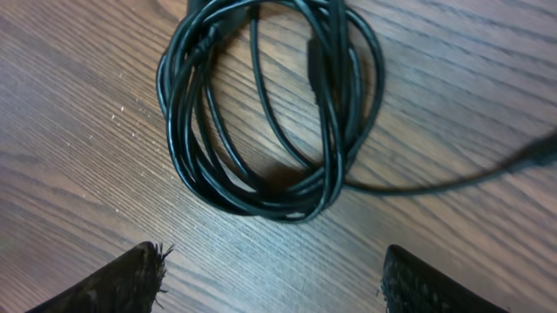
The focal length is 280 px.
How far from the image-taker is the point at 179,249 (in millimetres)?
211

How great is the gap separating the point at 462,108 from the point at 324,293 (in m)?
0.139

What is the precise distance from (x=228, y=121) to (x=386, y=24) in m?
0.105

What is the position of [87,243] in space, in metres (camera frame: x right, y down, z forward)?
(-0.159, 0.074, 0.235)

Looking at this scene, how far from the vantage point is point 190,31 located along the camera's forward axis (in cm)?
14.2

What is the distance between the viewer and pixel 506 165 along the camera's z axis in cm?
14.4

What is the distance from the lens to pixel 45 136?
0.732 feet

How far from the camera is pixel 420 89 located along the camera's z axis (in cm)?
14.7

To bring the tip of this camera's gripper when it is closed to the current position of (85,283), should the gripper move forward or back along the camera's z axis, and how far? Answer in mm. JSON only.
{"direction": "back", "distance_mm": 31}

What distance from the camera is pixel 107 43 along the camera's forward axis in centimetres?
19.1

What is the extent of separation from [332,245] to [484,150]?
100 millimetres

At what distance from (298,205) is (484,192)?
0.100 metres

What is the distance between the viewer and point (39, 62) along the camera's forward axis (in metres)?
0.210

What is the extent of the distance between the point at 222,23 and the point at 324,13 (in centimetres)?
5.4

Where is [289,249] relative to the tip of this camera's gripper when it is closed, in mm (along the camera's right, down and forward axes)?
(9, 27, 91)

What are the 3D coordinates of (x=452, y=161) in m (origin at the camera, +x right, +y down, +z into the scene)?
(0.095, 0.003, 0.150)

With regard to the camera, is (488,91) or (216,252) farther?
(216,252)

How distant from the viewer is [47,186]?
0.234m

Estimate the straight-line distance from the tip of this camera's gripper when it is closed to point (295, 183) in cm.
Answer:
8.4

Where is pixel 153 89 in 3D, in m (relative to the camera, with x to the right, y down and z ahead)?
(-0.082, -0.044, 0.189)

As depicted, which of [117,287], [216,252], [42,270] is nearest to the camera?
[117,287]

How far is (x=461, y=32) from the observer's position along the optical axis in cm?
13.8

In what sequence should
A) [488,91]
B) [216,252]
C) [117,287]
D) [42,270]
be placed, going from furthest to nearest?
[42,270] > [216,252] > [488,91] > [117,287]

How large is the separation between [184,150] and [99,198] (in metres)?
0.117

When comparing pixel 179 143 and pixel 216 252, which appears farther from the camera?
pixel 216 252

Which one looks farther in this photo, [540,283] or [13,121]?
[13,121]

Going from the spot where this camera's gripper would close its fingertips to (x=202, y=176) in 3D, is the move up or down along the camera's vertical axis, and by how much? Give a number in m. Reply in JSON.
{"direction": "up", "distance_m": 0.022}
